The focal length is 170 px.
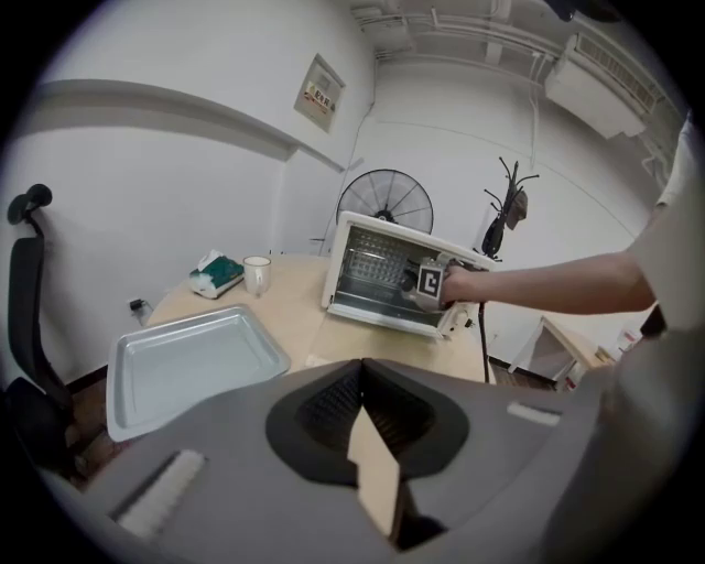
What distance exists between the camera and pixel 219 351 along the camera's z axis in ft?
0.78

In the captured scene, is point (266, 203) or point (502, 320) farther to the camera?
point (502, 320)

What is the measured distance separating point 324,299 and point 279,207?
1.17 metres

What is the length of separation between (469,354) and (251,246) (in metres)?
1.47

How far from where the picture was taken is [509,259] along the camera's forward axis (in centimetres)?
118.7

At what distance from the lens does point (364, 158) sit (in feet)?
4.95

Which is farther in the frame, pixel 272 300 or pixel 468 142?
pixel 468 142

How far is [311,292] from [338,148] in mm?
1521

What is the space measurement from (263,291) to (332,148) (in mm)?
1479

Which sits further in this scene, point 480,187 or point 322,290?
point 480,187

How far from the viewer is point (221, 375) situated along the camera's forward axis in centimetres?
20.2

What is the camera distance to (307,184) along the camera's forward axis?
1.31 meters

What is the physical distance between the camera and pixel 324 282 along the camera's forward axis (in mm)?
624

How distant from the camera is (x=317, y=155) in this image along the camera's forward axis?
48.21 inches

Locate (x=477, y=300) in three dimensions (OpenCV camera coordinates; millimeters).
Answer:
(195, 30, 231)

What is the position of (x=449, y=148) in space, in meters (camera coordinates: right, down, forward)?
(0.880, -1.258, 1.182)

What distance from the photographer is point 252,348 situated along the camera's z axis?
273 mm
